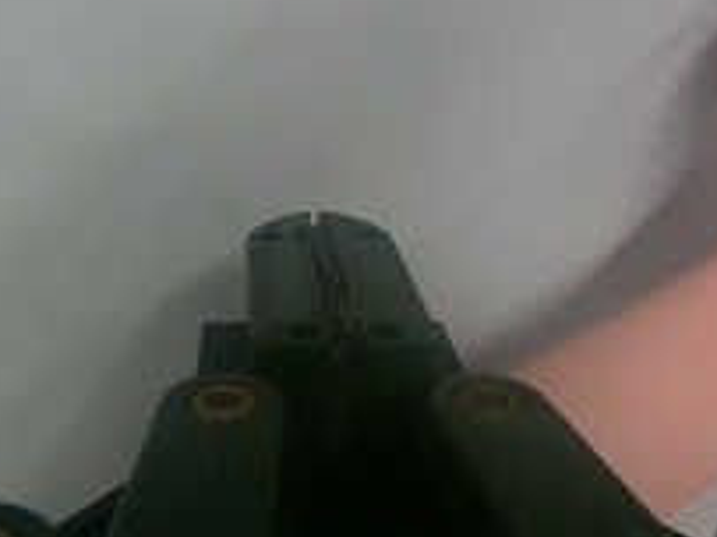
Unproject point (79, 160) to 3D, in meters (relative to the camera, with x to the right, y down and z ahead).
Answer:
(-0.046, -0.018, 0.122)

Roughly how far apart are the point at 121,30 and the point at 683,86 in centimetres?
9.1

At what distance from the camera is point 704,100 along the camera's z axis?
12.5 centimetres

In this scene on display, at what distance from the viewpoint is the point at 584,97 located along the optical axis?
4.93 inches

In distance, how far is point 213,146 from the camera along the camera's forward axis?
0.403ft

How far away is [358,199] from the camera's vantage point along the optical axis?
0.122 m

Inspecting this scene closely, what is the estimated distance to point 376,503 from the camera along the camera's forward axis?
83 millimetres

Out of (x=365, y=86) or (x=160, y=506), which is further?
(x=365, y=86)

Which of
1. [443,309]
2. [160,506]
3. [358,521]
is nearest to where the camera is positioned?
[160,506]

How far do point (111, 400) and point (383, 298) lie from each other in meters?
0.051

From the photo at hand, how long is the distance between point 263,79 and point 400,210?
1.25 inches

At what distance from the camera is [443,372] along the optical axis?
82 mm

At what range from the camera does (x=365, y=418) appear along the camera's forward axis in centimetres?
8.1

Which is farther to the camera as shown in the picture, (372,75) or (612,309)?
(372,75)

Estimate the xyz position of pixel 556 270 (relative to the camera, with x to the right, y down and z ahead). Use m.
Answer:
(0.028, 0.000, 0.119)

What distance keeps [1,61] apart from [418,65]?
7.2cm

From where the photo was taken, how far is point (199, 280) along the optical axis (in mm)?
117

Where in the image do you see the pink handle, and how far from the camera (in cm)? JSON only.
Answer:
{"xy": [662, 362], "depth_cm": 9.8}
